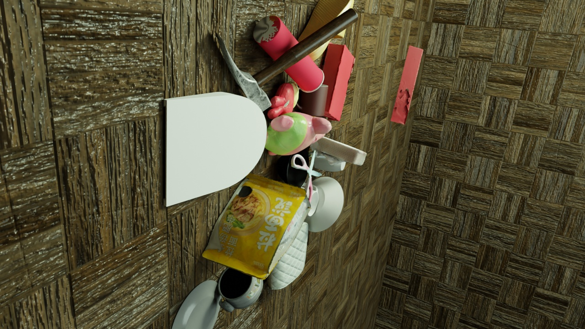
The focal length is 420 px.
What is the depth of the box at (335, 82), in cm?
138.7
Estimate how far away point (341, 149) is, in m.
1.200
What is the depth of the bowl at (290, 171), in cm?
114.4
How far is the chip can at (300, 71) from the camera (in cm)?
95.6
